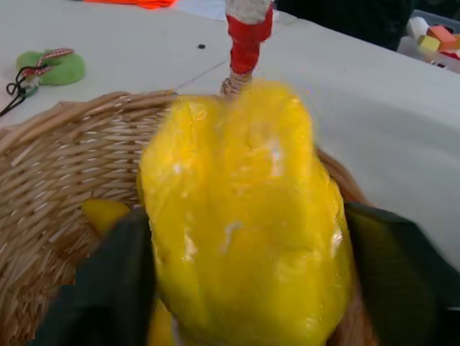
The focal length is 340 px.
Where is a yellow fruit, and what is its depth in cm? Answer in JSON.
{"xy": [243, 232], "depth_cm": 7.1}
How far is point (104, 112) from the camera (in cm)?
19.7
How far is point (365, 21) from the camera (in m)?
0.834
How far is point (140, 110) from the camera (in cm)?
20.6
